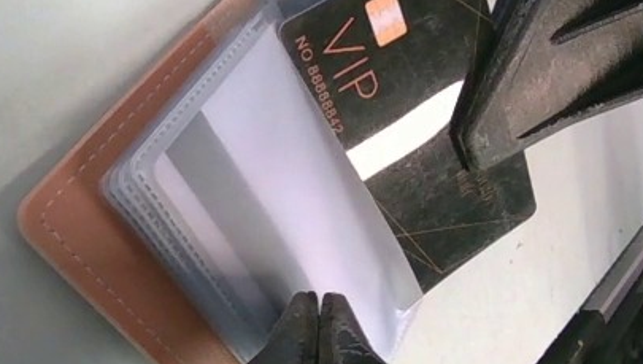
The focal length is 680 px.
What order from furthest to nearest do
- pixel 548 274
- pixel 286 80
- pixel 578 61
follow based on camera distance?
pixel 548 274 → pixel 578 61 → pixel 286 80

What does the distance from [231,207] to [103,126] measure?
3.0cm

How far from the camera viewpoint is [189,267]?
134mm

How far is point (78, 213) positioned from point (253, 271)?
3.9cm

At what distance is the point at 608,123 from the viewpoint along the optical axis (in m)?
0.355

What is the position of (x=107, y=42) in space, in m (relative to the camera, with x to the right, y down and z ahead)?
(-0.041, -0.026, 0.131)

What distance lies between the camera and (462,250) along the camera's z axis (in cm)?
18.9

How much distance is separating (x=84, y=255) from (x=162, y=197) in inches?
0.69

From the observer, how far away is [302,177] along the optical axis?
0.513 ft

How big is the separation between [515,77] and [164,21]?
87 millimetres

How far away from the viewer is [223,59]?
0.471 ft

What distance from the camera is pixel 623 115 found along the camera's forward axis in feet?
1.226

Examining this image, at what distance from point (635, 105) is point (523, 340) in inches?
7.40

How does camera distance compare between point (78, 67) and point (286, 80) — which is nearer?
point (78, 67)

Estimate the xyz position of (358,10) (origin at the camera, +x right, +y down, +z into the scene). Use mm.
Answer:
(8, -39, 160)

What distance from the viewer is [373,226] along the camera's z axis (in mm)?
174

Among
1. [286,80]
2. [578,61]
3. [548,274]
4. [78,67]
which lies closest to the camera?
[78,67]

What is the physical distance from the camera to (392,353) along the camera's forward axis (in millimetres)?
190

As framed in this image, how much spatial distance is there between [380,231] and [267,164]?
0.041 meters

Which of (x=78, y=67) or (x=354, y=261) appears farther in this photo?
(x=354, y=261)

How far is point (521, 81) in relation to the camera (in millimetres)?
175

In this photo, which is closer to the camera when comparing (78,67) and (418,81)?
(78,67)

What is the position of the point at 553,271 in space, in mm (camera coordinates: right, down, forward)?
(103, 40, 299)
